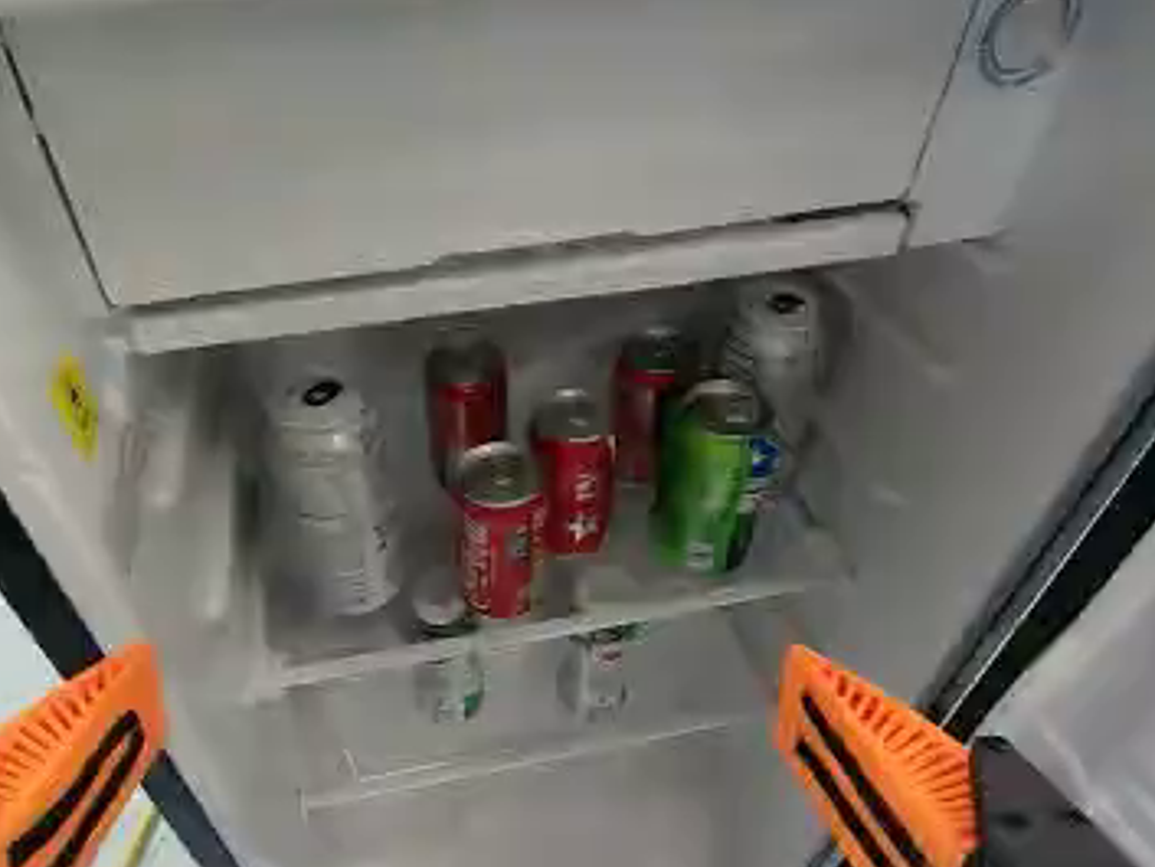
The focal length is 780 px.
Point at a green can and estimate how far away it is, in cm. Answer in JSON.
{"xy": [718, 462], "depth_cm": 44.5}
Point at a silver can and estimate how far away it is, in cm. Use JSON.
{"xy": [332, 495], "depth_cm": 43.0}
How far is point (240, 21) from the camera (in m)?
0.234
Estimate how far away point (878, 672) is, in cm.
51.0
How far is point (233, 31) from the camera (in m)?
0.235
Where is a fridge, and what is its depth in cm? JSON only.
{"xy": [106, 119], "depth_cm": 24.6}
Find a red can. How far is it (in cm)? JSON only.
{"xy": [498, 492], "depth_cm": 44.1}
